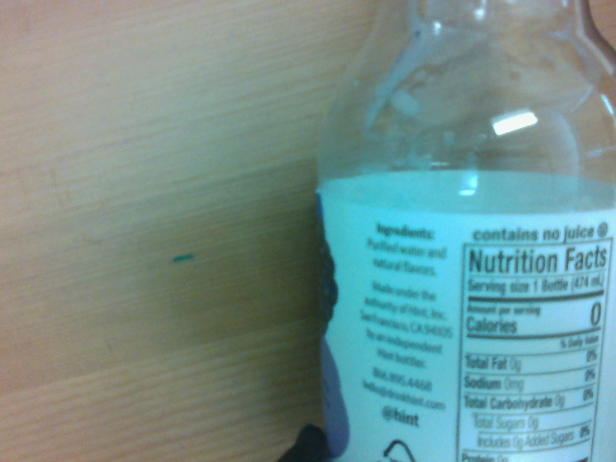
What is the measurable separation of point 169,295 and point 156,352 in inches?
0.59

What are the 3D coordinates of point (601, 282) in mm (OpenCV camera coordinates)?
(45, 9, 91)

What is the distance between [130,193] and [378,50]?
66 millimetres

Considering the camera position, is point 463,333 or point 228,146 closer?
point 463,333

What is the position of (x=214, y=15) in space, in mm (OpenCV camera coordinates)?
(-21, -47, 131)

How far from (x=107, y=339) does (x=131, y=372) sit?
1.0 centimetres

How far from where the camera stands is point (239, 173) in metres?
0.14

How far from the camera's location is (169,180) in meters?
0.14

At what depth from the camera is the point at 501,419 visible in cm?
9.1

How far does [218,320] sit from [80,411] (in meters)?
0.04

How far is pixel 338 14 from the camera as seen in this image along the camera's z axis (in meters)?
0.13

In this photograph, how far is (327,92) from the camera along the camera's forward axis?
5.40 inches

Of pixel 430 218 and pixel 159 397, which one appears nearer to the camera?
pixel 430 218

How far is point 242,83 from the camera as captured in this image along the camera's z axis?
0.443ft

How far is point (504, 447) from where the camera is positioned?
9.2 cm

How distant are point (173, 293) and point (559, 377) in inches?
3.51

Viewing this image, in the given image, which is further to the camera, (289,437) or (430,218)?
(289,437)

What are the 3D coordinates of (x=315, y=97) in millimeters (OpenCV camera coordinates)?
(1, -30, 137)

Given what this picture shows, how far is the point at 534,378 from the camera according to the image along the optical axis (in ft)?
0.30

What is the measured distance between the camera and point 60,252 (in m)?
0.14

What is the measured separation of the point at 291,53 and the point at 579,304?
0.08m
